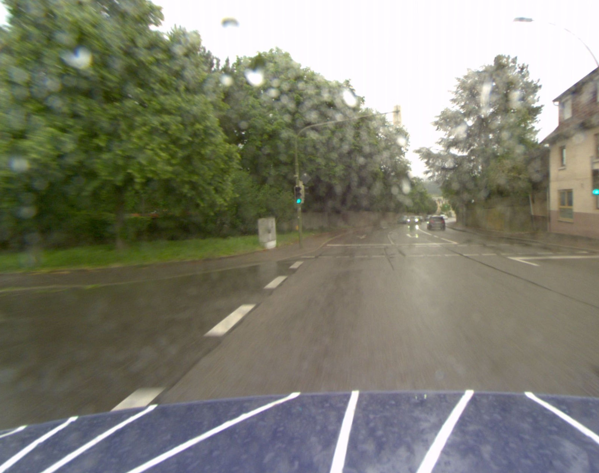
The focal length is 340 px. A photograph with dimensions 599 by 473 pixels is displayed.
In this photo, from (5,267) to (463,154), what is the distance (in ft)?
133

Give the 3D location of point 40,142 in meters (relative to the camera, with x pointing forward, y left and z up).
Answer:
(9.44, 6.18, 2.34)

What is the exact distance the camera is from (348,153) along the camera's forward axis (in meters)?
33.3

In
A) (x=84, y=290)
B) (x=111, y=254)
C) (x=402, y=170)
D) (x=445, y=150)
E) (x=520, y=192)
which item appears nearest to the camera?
(x=84, y=290)

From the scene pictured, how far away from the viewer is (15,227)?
14190 mm

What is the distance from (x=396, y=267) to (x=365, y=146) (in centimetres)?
2119

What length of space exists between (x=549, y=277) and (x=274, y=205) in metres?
17.6

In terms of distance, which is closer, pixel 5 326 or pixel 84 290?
pixel 5 326

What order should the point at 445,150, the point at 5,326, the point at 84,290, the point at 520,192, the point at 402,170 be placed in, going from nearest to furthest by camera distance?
the point at 5,326, the point at 84,290, the point at 520,192, the point at 445,150, the point at 402,170

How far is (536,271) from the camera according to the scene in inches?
344

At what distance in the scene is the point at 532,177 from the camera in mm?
22894

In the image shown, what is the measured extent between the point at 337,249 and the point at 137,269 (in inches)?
350

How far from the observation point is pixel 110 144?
10762mm

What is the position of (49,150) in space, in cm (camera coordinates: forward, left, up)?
(966, 612, 220)

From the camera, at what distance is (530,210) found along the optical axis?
2344 centimetres

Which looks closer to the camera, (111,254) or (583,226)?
(111,254)

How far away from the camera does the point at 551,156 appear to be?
1960 cm

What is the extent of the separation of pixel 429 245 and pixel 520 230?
1132cm

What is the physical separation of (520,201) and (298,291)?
24742mm

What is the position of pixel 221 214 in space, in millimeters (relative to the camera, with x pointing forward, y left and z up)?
(18093, 3719, 1152)

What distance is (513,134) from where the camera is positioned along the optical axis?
24627 millimetres

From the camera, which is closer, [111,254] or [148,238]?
[111,254]

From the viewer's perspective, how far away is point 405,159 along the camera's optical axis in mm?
60739
